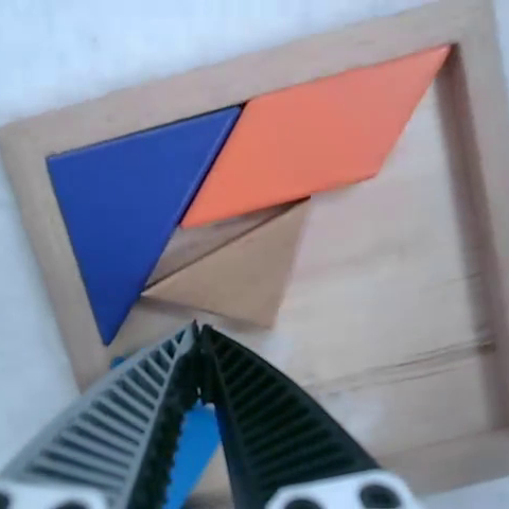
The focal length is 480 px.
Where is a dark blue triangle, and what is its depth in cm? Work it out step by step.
Location: (129, 208)
Edge pixels: (50, 156), (175, 226)
Size in the image = sqrt((175 - 50)^2 + (226 - 156)^2) = 143 px
Actual size: about 3.5 cm
Depth = focal length * actual size / size in the image = 480 * 3.5 / 143 = 11.7 cm
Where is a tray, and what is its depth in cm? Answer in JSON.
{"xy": [480, 212], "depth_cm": 12.4}
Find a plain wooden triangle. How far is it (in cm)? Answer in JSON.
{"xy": [231, 276], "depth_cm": 12.5}
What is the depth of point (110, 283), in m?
0.12
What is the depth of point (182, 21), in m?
0.11
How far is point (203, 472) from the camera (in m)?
0.14
